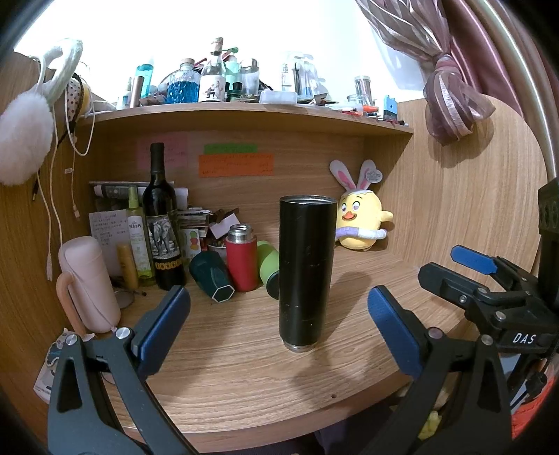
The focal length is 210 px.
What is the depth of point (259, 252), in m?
0.473
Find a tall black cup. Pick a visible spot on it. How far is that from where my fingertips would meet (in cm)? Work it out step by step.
Where the fingertips would meet: pixel (277, 283), depth: about 13.1 cm
Tall black cup: pixel (307, 218), depth: about 19.5 cm
Ahead = object depth - fingertip depth = 19.5 - 13.1 = 6.4 cm
Right of the fingertips: about 2.7 cm
Down from the fingertips: about -4.3 cm
Straight-line distance = sqrt(ahead^2 + right^2 + down^2) = sqrt(6.4^2 + 2.7^2 + (-4.3)^2) = 8.2 cm
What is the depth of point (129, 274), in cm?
37.2
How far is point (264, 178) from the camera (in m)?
0.612
